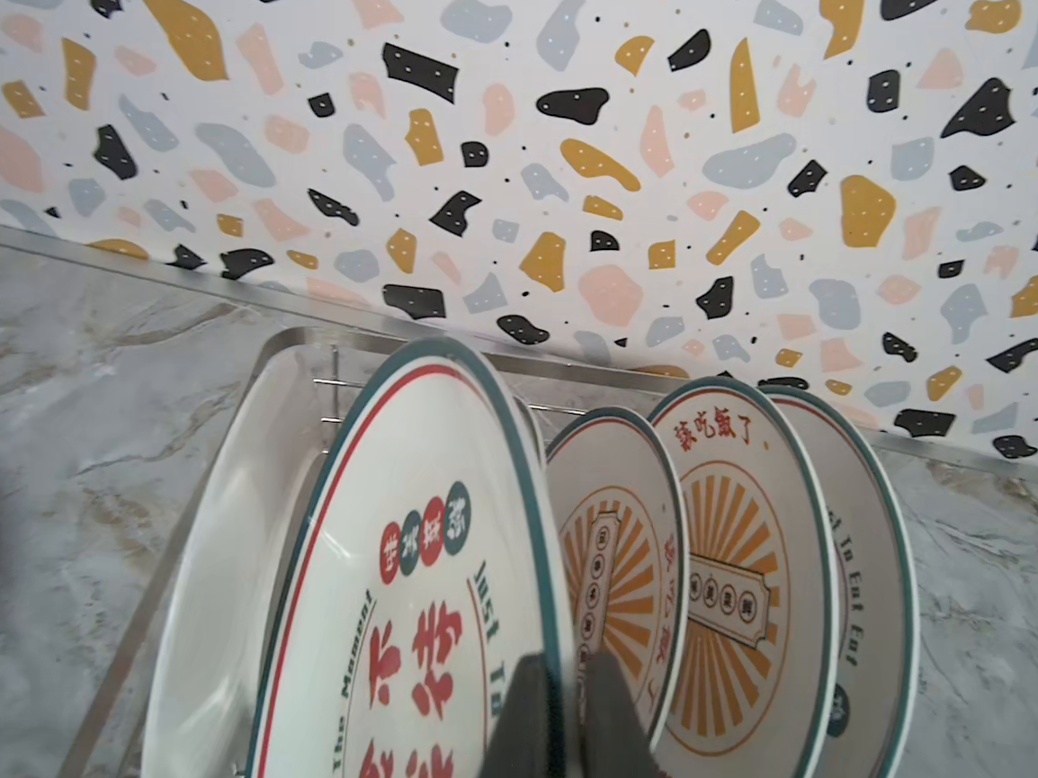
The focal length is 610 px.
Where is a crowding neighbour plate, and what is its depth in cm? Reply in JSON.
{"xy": [612, 473], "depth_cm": 30.7}
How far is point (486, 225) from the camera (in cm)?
49.9
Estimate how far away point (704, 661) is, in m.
0.282
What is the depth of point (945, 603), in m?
0.459
